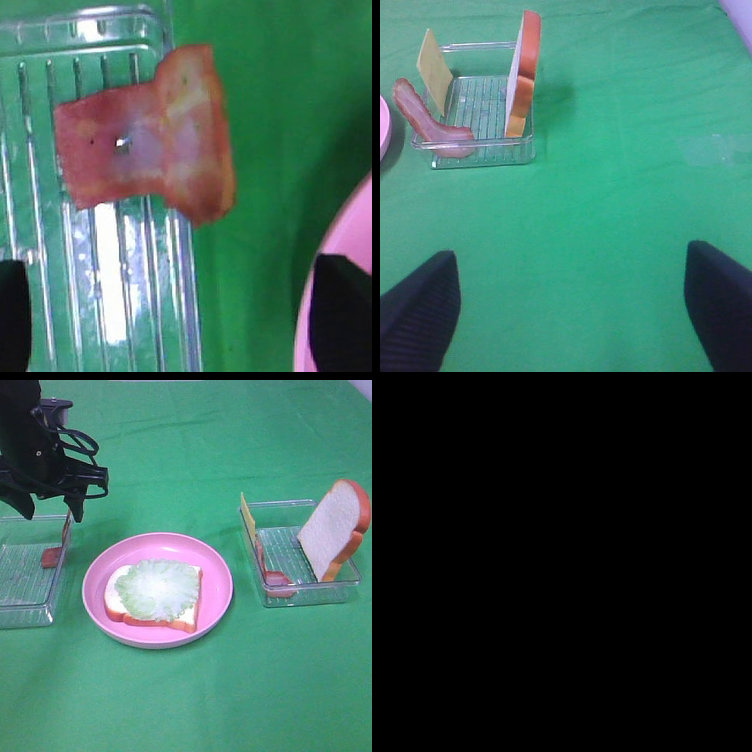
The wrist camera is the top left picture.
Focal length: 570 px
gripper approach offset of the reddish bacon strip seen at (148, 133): 0.11 m.
